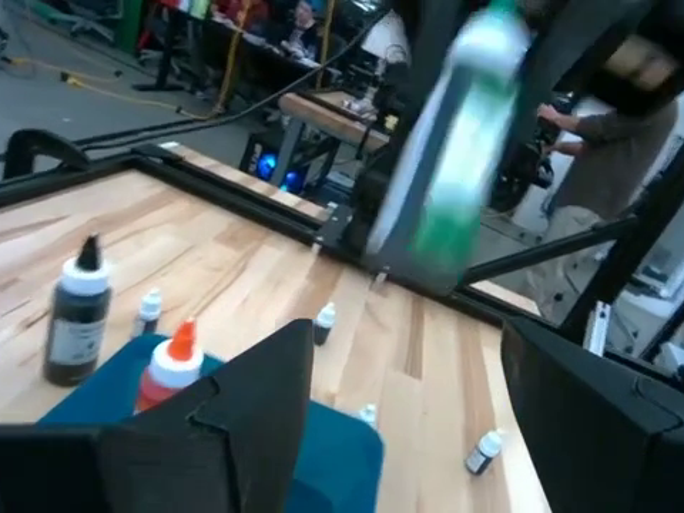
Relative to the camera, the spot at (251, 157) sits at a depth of 2.6 m.
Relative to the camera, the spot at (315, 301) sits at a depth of 0.6 m.
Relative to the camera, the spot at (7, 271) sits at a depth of 0.4 m.
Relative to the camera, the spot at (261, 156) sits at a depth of 2.5 m.
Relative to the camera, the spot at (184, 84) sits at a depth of 4.7 m.
